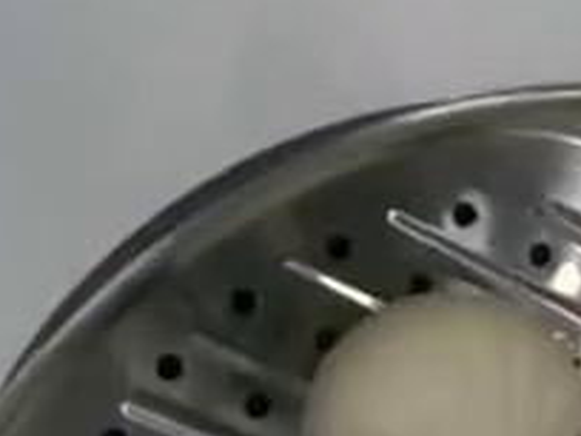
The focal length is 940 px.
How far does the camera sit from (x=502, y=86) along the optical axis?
402 millimetres

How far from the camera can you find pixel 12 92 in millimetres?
380

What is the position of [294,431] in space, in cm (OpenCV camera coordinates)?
(0.2, 5.6, 24.6)

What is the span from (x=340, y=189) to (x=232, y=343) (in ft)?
0.16

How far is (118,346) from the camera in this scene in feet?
0.78

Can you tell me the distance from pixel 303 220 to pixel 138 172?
0.521 ft

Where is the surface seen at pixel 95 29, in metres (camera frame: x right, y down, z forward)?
(-0.075, -0.073, 0.383)

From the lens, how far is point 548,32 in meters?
0.40

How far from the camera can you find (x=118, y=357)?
0.24 metres

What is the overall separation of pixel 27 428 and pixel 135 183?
170 millimetres

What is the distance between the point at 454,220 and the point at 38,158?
0.20 metres

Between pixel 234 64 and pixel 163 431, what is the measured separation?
18.9 cm

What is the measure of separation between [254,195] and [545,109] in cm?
6.3

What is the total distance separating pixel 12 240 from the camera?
383 millimetres

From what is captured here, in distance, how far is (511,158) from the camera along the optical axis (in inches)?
9.71

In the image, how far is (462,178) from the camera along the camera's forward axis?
246 mm

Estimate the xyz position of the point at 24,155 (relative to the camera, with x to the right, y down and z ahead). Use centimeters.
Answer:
(-10.2, -2.4, 38.2)

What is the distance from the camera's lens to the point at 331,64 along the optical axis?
0.39 meters
